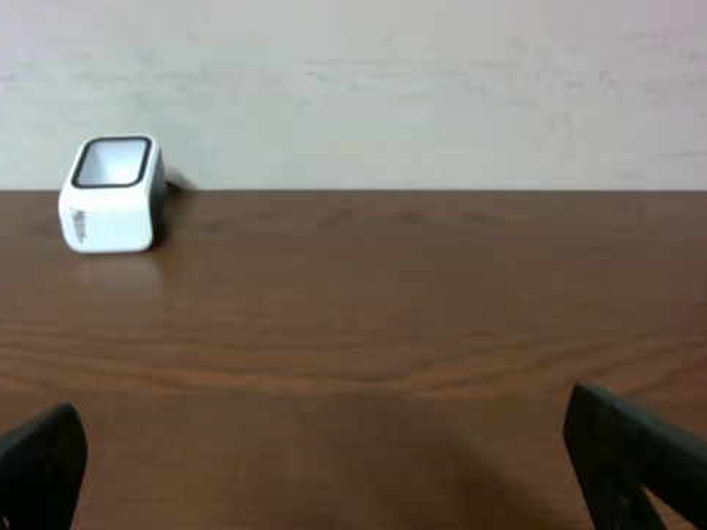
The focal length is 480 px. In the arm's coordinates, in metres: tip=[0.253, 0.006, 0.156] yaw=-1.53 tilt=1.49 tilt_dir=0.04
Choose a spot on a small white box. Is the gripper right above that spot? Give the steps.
Small white box: at (115, 184)
Where the gripper would land: below the image
Offset right in the image ≈ -0.192 m
Offset up in the image ≈ 0.371 m
Image right, in the arm's axes = (cos(yaw), sin(yaw)) = (cos(-1.53), sin(-1.53)) = (0.041, -0.999)
Image up, in the arm's axes = (-sin(yaw), cos(yaw)) = (0.999, 0.041)
Move = offset right · image right + offset up · image up = -0.192 · (0.041, -0.999) + 0.371 · (0.999, 0.041) = (0.363, 0.207) m
Goal = tip + move = (0.253, 0.006) + (0.363, 0.207) = (0.616, 0.213) m
Length of the move = √(0.363² + 0.207²) = 0.418 m
Lined up (within 0.02 m)? 0.418 ≥ 0.02, so no
